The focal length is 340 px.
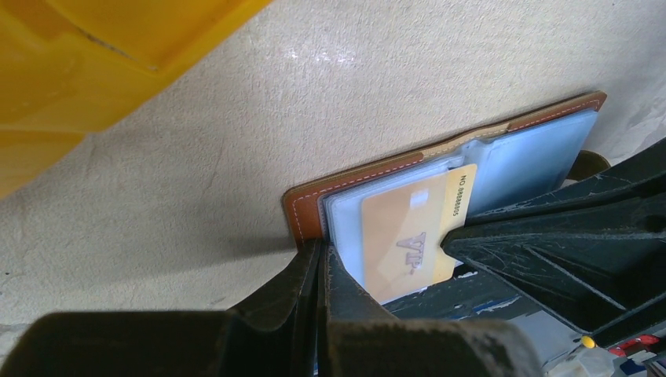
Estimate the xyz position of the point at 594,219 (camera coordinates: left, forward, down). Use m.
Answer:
(-0.107, 0.139, 0.012)

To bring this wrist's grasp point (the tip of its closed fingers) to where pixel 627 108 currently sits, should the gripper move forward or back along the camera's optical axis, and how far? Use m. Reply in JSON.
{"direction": "forward", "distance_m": 0.038}

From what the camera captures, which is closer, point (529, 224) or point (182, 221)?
point (182, 221)

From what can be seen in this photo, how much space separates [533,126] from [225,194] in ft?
0.45

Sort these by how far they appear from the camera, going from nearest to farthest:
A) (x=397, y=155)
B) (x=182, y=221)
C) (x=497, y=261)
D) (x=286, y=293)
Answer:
(x=286, y=293) < (x=182, y=221) < (x=397, y=155) < (x=497, y=261)

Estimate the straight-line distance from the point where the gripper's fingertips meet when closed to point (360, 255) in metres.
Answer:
0.02

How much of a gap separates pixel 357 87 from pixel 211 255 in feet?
0.28

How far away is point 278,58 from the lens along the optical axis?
0.09m

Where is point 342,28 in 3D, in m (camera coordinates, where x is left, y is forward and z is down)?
(-0.001, 0.095, -0.046)

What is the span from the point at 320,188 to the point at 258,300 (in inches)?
2.16

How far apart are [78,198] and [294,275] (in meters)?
0.07

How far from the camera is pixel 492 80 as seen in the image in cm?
13.1

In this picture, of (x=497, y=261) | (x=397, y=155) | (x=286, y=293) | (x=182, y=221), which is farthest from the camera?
(x=497, y=261)

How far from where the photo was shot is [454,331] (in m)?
0.03

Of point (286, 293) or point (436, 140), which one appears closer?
point (286, 293)

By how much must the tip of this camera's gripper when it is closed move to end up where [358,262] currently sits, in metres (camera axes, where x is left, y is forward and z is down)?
(-0.017, 0.009, 0.009)

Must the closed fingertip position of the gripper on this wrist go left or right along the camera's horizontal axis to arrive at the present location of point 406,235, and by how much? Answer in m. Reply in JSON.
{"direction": "right", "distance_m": 0.040}

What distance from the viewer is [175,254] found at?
124 mm

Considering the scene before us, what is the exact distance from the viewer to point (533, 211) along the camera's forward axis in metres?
0.16

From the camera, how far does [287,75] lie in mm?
97

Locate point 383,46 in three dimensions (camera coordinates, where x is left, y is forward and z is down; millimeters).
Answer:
(-14, 103, -44)

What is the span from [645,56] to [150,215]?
0.747ft

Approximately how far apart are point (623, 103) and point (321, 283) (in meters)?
0.20

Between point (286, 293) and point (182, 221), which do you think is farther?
point (182, 221)

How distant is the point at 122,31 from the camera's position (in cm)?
4.1

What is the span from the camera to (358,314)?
74 millimetres

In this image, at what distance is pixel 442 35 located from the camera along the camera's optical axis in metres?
0.11
